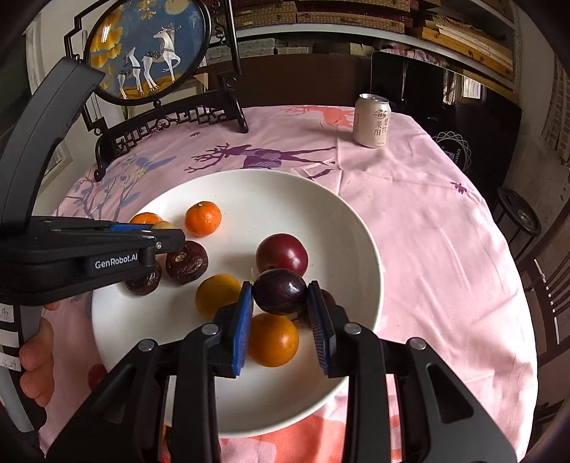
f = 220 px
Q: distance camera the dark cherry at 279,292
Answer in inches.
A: Roughly 4.4 in from the viewpoint.
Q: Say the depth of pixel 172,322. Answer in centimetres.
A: About 15.7 cm.
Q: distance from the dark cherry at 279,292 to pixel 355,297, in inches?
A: approx 2.6 in
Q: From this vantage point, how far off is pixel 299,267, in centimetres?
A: Pixel 299,267 sits about 15.9 cm away.
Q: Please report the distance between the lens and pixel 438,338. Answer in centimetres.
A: Estimated at 12.9 cm.
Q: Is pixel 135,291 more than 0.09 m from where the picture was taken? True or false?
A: true
